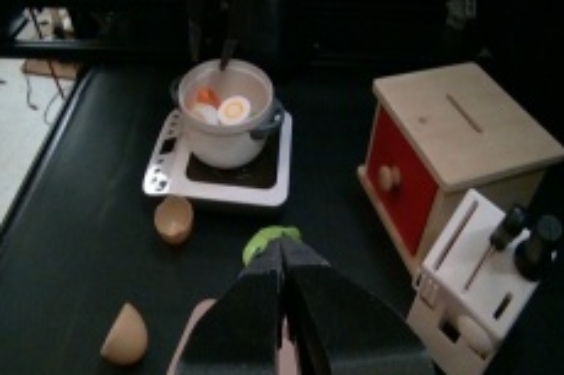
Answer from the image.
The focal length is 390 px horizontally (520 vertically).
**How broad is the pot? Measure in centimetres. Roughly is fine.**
12

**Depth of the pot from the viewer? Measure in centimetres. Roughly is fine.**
46

